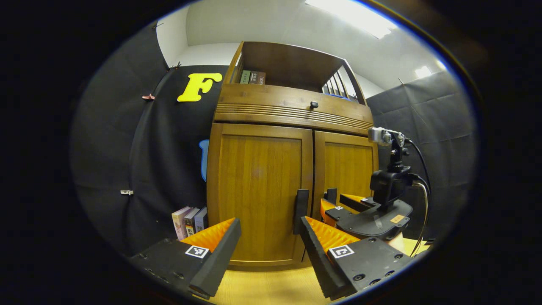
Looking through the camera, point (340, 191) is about 37 cm away.
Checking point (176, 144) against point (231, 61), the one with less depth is point (231, 61).
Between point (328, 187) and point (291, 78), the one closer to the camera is point (328, 187).
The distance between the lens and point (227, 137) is 34 cm.
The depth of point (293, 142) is 37 cm.
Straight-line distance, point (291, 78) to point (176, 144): 89 cm.
